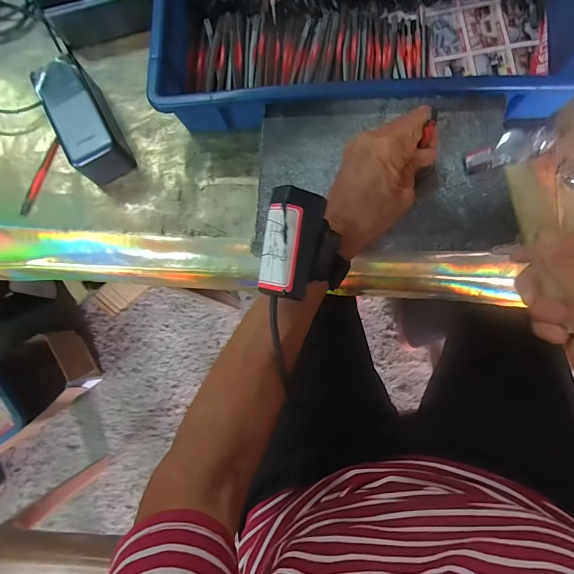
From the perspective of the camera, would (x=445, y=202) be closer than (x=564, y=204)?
Yes

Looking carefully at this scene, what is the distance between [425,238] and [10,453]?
1.059 meters

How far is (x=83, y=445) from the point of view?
3.000 ft

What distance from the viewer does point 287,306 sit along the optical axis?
0.248 m

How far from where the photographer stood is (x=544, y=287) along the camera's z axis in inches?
10.50

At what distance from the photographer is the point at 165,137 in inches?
16.85

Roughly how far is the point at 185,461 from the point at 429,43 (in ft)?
1.566

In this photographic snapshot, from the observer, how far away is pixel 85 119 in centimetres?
38.3

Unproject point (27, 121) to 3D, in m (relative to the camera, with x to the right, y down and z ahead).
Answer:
(-0.316, -0.202, 0.448)

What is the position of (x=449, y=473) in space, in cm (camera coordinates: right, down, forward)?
(13.9, 16.0, 31.4)

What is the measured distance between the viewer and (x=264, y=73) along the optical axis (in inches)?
15.73

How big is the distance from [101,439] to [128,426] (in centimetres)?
6.5

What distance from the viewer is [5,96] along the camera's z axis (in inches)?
17.42

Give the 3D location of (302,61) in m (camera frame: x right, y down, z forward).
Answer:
(0.016, -0.245, 0.400)

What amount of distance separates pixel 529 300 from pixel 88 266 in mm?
445

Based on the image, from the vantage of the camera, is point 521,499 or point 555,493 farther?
point 555,493

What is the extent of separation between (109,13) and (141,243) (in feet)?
0.917

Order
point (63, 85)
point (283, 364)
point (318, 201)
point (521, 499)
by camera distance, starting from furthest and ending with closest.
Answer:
point (63, 85), point (521, 499), point (283, 364), point (318, 201)

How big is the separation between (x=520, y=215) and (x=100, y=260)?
0.421 m

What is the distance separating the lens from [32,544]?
1.618 ft

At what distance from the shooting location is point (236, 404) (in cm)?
24.6

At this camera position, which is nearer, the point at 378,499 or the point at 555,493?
the point at 378,499

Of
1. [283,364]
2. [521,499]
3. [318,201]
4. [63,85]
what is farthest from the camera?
[63,85]
